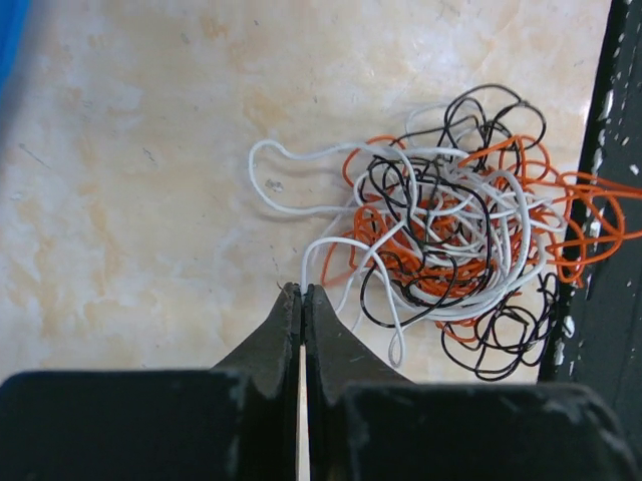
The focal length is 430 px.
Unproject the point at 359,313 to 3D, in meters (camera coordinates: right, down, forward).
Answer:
(0.021, 0.039, 0.236)

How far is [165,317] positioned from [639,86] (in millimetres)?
286

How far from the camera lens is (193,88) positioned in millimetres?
216

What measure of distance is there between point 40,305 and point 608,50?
0.331 meters

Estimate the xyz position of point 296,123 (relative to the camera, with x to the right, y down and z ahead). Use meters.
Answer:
(-0.013, -0.060, 0.224)

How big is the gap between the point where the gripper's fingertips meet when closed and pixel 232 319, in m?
0.092

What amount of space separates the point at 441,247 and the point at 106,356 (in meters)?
0.177

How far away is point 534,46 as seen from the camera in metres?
0.235

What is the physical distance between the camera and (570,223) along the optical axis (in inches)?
9.56

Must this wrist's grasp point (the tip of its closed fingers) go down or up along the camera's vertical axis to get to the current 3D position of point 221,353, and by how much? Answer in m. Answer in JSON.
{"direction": "down", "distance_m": 0.041}

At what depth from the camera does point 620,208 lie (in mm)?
247

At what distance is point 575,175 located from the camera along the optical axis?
243mm

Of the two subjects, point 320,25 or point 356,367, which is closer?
point 356,367

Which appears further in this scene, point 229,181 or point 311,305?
point 229,181

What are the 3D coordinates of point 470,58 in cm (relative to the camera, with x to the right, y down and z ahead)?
(7.9, -9.7, 23.2)

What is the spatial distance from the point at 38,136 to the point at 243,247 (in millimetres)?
116

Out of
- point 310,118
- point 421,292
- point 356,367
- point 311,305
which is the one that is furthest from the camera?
point 310,118

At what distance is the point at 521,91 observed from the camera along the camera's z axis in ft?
0.776

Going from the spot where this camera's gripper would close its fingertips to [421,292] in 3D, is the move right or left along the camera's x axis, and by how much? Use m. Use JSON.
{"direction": "right", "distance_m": 0.052}

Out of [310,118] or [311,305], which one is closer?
[311,305]

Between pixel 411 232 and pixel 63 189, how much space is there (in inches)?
6.78

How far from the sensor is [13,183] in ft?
0.687

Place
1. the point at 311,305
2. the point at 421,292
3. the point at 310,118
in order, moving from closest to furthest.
the point at 311,305
the point at 421,292
the point at 310,118

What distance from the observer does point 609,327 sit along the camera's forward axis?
0.252 meters

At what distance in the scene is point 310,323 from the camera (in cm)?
11.2

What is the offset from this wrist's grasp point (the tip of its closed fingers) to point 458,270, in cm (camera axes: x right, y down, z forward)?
(6.7, -0.6, 4.8)

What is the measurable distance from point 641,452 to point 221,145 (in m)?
0.294
